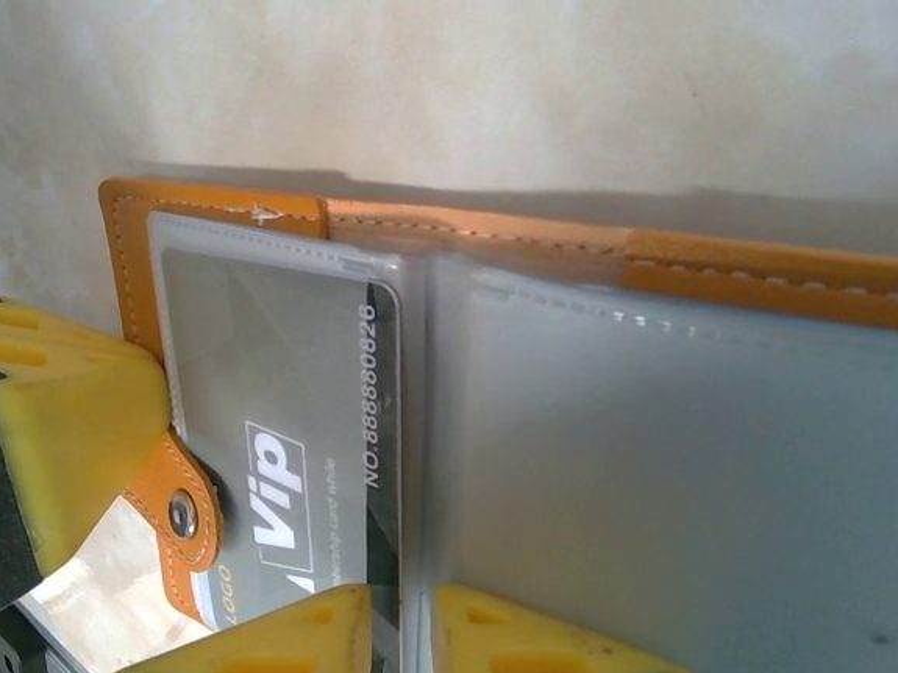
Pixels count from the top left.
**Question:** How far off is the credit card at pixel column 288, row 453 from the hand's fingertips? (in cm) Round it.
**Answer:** 3 cm

